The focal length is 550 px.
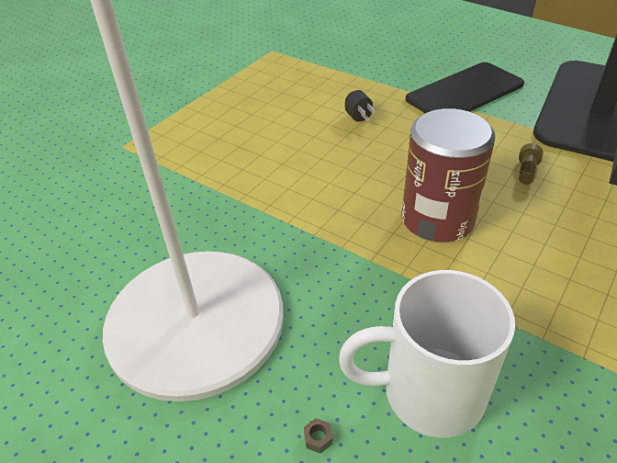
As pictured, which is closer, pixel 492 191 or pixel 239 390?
pixel 239 390

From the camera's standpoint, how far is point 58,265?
1.743 feet

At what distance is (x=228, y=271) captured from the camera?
1.636ft

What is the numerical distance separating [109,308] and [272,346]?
158 millimetres

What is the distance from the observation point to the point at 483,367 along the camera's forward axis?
0.33 meters

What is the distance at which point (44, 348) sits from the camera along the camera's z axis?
0.46 m

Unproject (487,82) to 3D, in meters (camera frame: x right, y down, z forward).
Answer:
(0.243, -0.203, 0.739)

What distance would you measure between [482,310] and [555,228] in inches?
8.18

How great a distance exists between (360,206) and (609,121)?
33.7cm

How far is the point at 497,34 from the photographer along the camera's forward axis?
863 millimetres

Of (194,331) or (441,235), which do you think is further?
(441,235)

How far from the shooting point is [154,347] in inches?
17.39

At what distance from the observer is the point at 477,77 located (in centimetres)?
74.9

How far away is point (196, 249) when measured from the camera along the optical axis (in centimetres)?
54.0

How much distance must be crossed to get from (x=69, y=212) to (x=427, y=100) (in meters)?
0.45

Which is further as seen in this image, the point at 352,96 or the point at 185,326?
the point at 352,96

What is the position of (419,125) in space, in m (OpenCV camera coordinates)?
(0.099, -0.095, 0.487)
